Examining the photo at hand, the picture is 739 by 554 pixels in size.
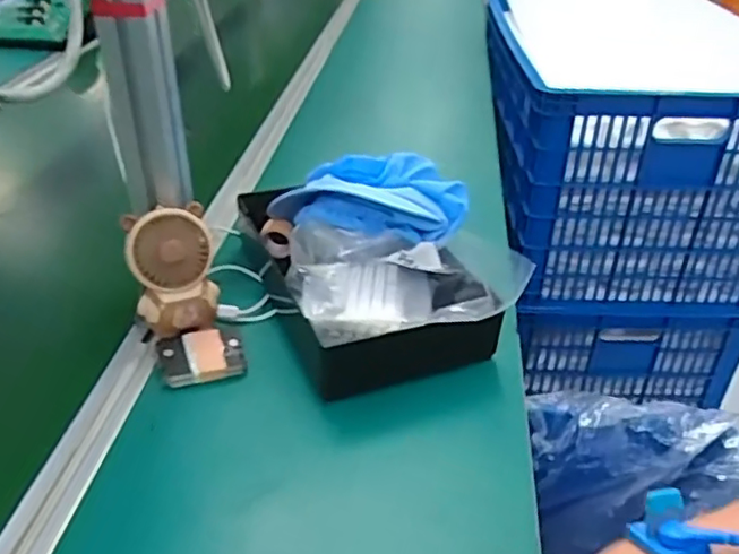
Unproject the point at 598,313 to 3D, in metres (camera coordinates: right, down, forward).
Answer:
(0.399, 0.064, 1.210)

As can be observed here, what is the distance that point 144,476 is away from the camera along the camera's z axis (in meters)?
0.481

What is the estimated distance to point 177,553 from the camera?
1.469 ft

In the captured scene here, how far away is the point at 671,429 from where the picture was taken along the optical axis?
0.712 m

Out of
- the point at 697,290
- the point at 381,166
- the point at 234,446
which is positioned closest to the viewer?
the point at 234,446

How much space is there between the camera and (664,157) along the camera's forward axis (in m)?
1.046

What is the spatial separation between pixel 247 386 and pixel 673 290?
2.882ft

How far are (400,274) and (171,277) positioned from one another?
7.63 inches

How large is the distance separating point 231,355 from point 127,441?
0.348 feet

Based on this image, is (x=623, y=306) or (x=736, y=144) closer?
(x=736, y=144)

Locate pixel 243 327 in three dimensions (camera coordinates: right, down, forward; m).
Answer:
(-0.108, 0.043, 0.600)

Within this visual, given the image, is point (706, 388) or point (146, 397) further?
point (706, 388)

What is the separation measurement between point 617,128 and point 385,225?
549mm

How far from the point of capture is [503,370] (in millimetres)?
594

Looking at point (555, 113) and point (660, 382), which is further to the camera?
point (660, 382)

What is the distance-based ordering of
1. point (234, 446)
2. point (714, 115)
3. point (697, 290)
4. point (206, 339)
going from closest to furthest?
point (234, 446) < point (206, 339) < point (714, 115) < point (697, 290)

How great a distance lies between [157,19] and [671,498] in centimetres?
46.0

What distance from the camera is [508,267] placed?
21.54 inches

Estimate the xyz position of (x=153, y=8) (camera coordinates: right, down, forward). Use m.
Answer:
(-0.157, -0.195, 0.508)

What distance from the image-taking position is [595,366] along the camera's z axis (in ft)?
4.153

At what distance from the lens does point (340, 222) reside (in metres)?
0.621

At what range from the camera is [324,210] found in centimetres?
61.8

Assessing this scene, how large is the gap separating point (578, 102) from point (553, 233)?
23.1 centimetres
